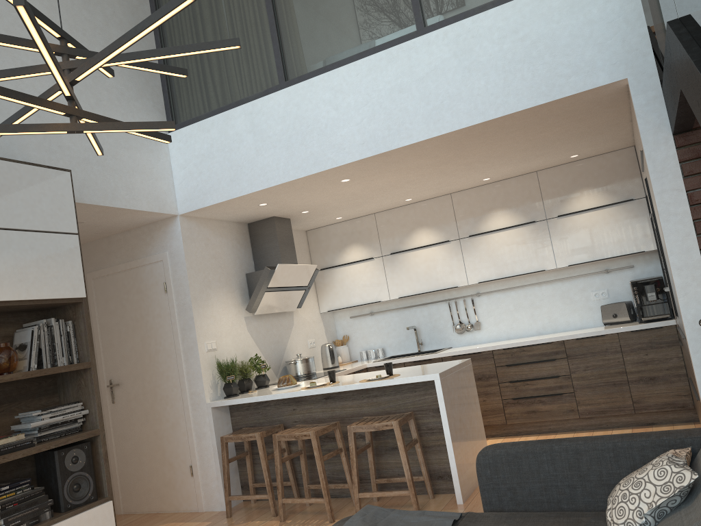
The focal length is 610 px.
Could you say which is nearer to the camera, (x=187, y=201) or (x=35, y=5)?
(x=35, y=5)

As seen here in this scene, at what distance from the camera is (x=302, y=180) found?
460cm

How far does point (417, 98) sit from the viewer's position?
162 inches

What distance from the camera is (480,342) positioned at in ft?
20.7

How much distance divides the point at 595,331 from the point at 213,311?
130 inches

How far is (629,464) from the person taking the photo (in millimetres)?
2326

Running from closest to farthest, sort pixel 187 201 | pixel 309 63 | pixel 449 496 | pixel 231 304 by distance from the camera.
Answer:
pixel 449 496, pixel 309 63, pixel 187 201, pixel 231 304

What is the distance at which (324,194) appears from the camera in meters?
5.19

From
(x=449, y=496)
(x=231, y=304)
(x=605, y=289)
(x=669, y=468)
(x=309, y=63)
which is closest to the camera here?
(x=669, y=468)

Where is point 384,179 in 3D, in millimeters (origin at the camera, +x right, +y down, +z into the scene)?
(282, -691, 5047)

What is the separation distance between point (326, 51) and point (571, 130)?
191cm

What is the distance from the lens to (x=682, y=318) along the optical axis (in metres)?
3.45

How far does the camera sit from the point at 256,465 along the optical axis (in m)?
4.91

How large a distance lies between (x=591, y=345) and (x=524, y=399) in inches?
30.8

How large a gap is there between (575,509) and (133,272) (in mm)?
4061

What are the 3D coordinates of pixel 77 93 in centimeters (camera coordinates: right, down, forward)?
(-195, -121, 433)

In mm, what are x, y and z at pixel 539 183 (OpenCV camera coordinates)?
(1799, -751, 5770)

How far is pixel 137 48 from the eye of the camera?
4985 millimetres

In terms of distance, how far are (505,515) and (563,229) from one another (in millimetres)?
3765

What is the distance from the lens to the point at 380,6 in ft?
14.1

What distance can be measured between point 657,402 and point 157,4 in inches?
213

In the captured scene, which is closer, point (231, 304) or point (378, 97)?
point (378, 97)

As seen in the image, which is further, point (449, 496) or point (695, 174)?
point (449, 496)
